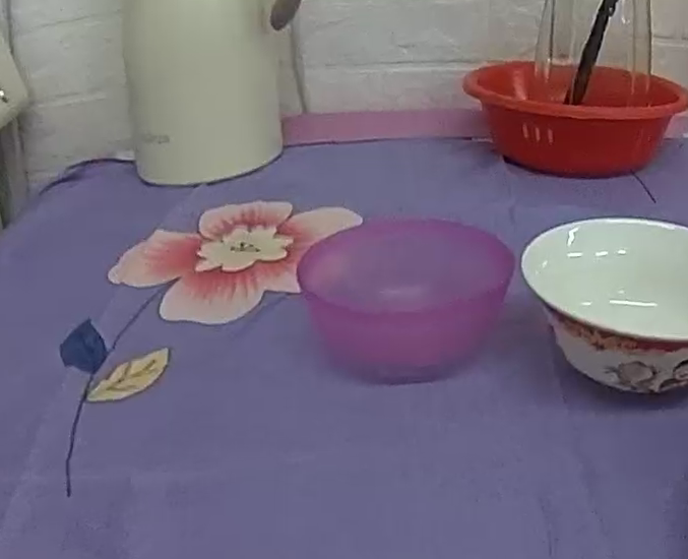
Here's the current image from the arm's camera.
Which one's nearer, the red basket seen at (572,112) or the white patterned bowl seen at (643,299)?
the white patterned bowl
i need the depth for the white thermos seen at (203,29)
561 mm
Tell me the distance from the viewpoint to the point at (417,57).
696 mm
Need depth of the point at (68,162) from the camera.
749 mm
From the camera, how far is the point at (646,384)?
292 mm
